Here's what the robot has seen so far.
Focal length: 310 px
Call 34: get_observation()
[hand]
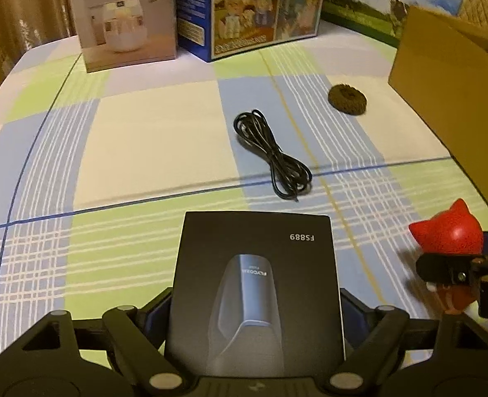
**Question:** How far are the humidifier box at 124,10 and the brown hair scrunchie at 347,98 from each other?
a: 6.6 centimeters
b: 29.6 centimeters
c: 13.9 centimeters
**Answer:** b

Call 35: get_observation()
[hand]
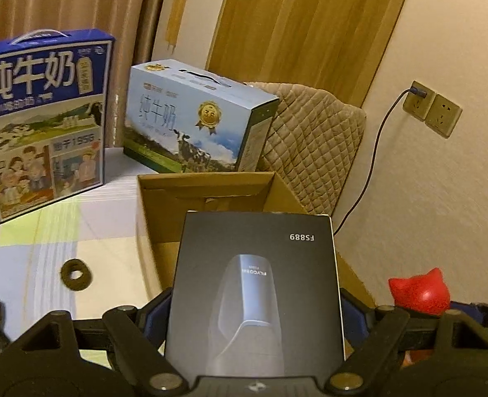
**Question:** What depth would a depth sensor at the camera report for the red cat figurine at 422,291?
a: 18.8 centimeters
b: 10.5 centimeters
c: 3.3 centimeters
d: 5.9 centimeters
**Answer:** a

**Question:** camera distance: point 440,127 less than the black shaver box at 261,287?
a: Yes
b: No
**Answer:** b

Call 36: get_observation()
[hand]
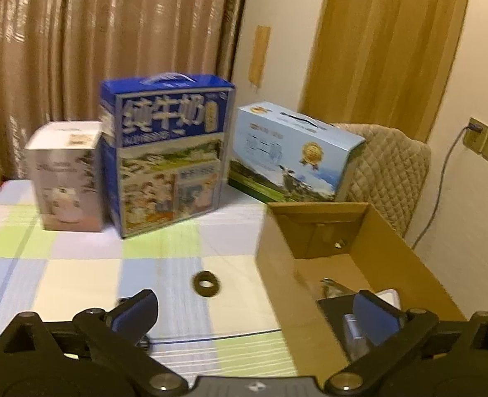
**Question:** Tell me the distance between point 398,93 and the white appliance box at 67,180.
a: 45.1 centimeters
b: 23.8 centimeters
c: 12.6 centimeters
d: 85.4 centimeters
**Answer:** d

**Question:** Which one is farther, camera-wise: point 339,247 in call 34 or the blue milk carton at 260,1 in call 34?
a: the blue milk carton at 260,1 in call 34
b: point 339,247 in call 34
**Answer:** a

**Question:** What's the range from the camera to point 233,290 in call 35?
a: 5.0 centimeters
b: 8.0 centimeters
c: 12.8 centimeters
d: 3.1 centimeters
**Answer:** c

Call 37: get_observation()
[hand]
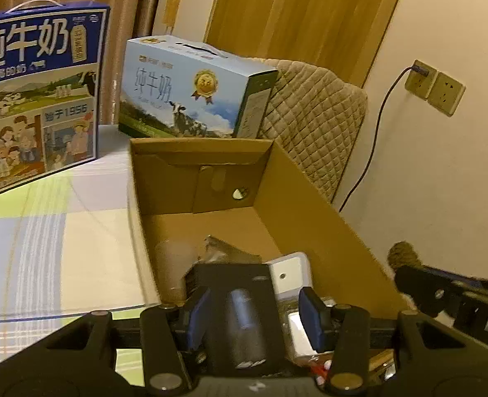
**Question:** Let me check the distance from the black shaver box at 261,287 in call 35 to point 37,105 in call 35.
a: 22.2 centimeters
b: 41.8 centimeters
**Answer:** b

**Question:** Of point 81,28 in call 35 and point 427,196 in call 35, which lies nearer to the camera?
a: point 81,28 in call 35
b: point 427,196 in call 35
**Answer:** b

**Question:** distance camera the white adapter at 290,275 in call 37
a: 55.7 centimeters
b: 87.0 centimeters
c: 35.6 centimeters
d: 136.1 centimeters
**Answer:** c

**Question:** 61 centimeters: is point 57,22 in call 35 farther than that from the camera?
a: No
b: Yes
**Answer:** b

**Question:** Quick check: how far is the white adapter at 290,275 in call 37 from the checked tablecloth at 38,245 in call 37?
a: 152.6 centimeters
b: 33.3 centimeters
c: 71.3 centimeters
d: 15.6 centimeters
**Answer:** b

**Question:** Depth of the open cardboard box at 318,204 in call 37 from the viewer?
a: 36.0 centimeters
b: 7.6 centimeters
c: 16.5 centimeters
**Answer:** a

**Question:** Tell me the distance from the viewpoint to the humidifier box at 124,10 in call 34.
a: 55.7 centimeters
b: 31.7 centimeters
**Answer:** b

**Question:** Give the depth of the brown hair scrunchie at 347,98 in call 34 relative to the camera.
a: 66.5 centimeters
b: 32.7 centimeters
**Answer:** b

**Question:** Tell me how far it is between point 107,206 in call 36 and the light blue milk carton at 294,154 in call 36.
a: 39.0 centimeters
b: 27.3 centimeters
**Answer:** a

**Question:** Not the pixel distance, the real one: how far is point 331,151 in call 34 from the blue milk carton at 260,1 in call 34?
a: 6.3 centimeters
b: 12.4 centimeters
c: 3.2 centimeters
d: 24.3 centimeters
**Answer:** d

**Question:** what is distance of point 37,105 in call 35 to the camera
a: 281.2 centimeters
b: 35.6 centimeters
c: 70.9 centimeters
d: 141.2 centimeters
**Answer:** b

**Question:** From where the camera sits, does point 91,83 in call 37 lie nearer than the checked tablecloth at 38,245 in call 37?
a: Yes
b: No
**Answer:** b

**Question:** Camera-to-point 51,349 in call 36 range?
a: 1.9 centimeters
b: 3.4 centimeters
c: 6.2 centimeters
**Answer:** c

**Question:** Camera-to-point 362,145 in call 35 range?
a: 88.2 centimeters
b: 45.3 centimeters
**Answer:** a

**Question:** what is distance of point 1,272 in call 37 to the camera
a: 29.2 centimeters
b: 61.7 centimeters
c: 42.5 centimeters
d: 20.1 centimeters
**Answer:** a

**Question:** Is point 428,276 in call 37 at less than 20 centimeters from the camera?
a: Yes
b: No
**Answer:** a

